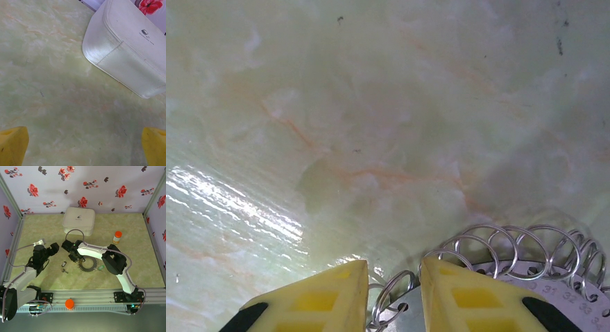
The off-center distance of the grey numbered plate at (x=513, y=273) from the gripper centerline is 5 centimetres to the right.
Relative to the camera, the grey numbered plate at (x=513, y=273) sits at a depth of 12 centimetres.
